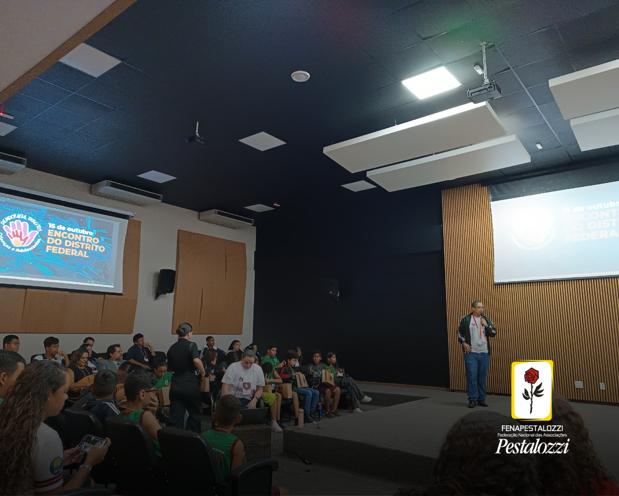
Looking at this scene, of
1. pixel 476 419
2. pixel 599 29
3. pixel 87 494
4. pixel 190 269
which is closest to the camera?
pixel 476 419

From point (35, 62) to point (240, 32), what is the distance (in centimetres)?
202

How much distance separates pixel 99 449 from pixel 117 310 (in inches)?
261

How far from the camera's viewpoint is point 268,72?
4609 mm

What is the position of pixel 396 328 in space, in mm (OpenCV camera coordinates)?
(1744, 1607, 8836)

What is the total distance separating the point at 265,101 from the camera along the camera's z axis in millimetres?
5160

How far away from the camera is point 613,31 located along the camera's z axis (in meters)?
3.93

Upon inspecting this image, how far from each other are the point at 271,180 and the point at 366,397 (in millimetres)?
4117

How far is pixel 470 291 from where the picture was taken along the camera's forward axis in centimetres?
773

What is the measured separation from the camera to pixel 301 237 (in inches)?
417

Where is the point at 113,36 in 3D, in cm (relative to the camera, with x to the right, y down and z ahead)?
(-180, -194, 408)

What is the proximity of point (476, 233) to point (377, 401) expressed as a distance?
341cm

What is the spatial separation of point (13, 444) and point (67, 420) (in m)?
1.33

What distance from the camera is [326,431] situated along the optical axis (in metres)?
4.29

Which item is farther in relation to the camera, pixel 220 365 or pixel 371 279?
pixel 371 279

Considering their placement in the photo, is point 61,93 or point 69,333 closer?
point 61,93

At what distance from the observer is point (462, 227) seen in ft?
26.1

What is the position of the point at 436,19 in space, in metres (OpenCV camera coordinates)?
(1.10, -1.97, 3.83)

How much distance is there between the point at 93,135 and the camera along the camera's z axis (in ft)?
19.9

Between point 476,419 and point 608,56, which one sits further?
point 608,56

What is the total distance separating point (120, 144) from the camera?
635cm

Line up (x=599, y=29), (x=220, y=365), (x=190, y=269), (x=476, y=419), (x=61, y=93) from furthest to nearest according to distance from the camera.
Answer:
(x=190, y=269) > (x=220, y=365) > (x=61, y=93) > (x=599, y=29) > (x=476, y=419)

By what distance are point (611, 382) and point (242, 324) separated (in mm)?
7167
